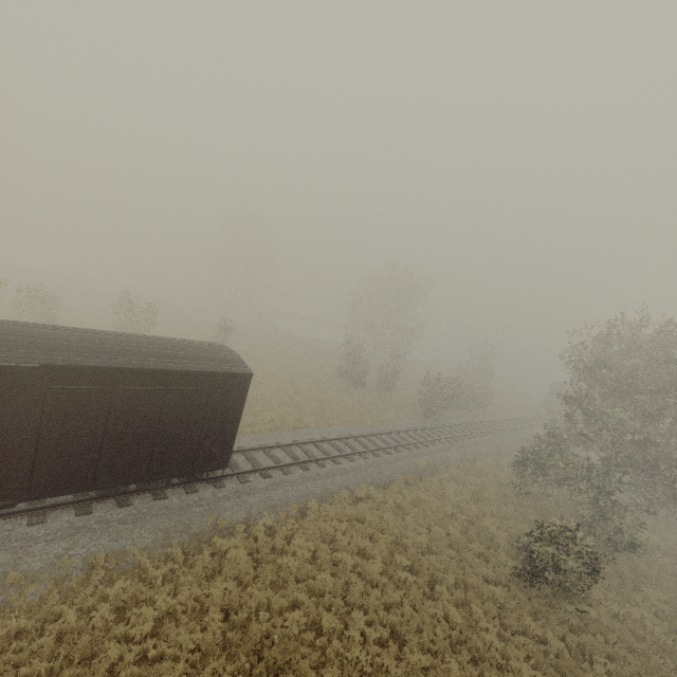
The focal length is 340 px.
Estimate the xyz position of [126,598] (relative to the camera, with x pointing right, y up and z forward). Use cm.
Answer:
(-517, -633, 825)

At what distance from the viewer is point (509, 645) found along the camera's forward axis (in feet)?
33.0

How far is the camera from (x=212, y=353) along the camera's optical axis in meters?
11.6

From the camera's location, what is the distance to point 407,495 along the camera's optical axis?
16.7m

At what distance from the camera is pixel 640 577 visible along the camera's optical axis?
1543cm

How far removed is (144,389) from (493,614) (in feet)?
42.8

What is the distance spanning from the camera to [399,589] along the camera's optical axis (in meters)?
11.4

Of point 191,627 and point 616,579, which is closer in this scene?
point 191,627

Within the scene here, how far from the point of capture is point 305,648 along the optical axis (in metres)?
8.51

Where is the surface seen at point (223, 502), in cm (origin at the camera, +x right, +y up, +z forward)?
(-415, -594, 1223)

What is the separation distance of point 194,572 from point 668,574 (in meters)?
22.5

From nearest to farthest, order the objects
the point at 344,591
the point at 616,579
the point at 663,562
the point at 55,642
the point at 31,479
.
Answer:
the point at 55,642
the point at 31,479
the point at 344,591
the point at 616,579
the point at 663,562

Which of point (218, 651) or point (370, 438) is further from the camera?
point (370, 438)

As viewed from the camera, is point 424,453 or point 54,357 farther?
point 424,453

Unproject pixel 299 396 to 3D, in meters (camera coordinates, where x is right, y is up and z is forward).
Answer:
(-2.92, -4.36, 25.62)

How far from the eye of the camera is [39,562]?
841cm

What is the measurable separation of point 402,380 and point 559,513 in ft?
81.5

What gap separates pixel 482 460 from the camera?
2352 cm

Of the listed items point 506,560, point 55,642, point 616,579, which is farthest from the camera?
point 616,579

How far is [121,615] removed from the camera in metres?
8.26
